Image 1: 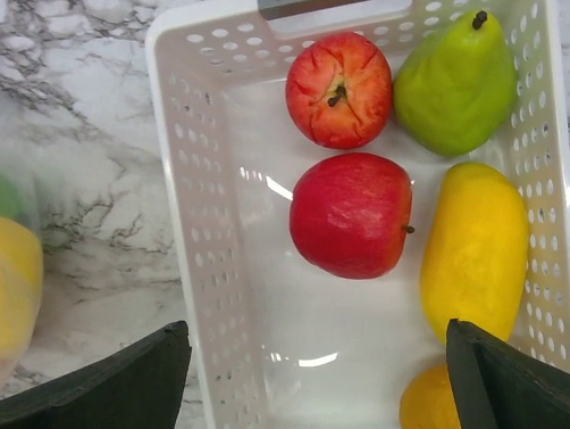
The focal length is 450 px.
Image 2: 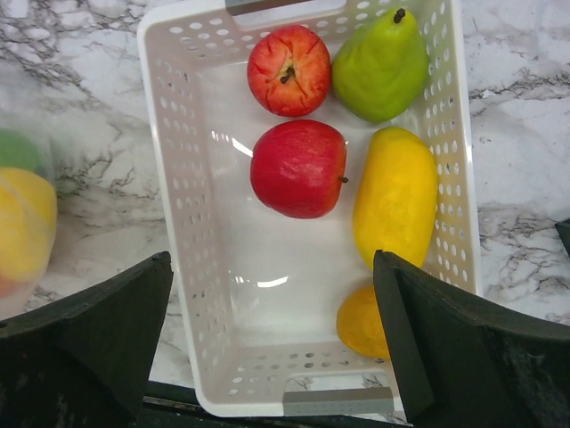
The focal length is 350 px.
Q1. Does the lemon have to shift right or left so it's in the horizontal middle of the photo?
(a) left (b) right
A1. (b) right

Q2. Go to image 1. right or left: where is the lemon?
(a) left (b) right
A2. (a) left

